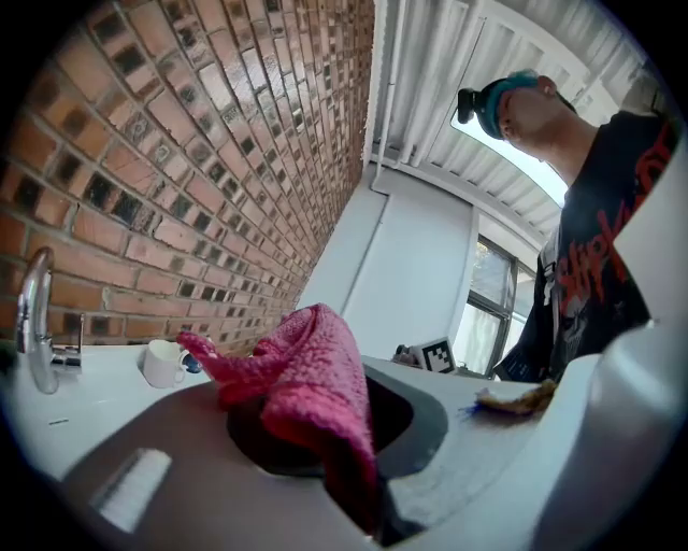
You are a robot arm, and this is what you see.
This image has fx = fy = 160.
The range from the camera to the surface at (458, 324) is 126.0 centimetres.
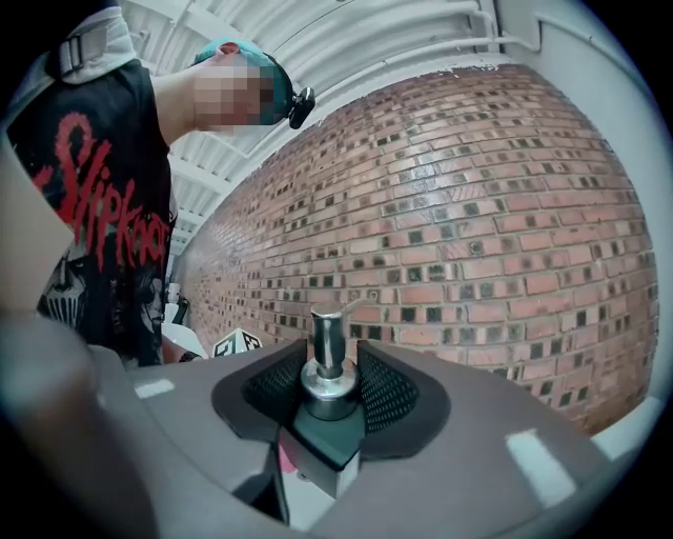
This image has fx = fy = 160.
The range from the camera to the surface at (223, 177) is 205.5 centimetres.
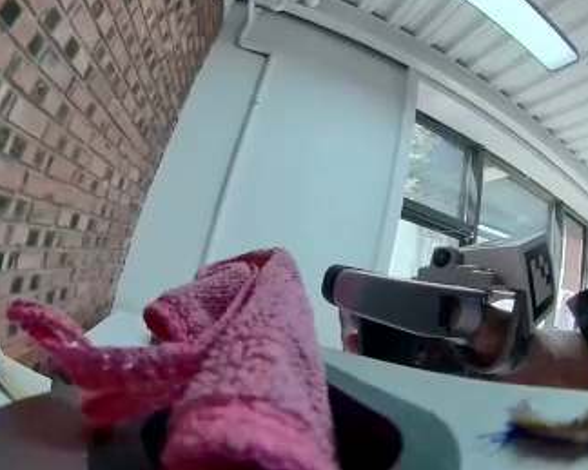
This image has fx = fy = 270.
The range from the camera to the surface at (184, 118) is 136.4 centimetres.
